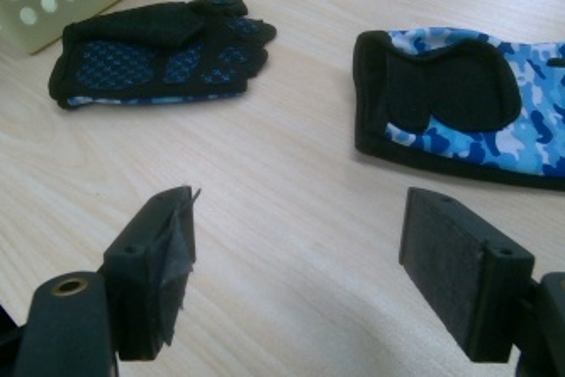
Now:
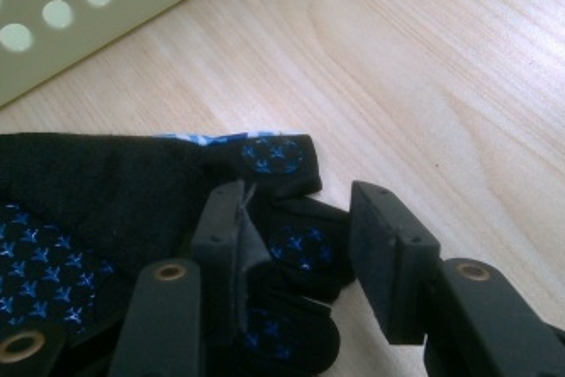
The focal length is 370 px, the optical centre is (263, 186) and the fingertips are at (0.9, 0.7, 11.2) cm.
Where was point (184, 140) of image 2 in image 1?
[177, 1]
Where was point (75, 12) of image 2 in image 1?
out of view
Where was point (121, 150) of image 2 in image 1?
[147, 8]
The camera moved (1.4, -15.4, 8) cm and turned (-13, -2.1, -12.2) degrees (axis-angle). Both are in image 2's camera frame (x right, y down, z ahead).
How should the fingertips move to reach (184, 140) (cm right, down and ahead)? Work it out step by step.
In image 1: (177, 1)
Lens distortion: small
Without the rotation = (177, 1) rotated by (13, 2.1, 12.2) degrees = (235, -133)
Parallax in y = -133 - 140 = -273 px
Pixels from centre = -133 - 186 = -319 px
Depth = (focal length * move down - pixels from centre * move ahead) / parallax = (370 * (-15.4) - (-319) * 8) / (-273) = (-5698 - (-2552)) / (-273) = -3146 / (-273) = 11.5 cm
Right of the camera = (x - centre x) * depth / focal length = (184 - 263) * 11.5 / 370 = -2.5 cm
Down from the camera = (y - centre y) * depth / focal length = (140 - 186) * 11.5 / 370 = -1.4 cm
From the fingertips = (right, down, depth) - fingertips = (-2.5, -1.4, 11.5) - (0.9, 0.7, 11.2) = (-3.4, -2.1, 0.3) cm
Would the fingertips close on that exact spot? no
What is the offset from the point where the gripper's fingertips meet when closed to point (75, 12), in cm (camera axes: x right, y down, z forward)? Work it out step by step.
In image 1: out of view, so can't triangulate
Estimated depth ≈ 12.2 cm
Right of the camera = (x - centre x) * depth / focal length = (75 - 263) * 12.2 / 370 = -6.2 cm
Down from the camera = (y - centre y) * depth / focal length = (12 - 186) * 12.2 / 370 = -5.7 cm
From the fingertips = (right, down, depth) - fingertips = (-6.2, -5.7, 12.2) - (0.9, 0.7, 11.2) = (-7.1, -6.4, 1.0) cm
Would the fingertips close on that exact spot? no
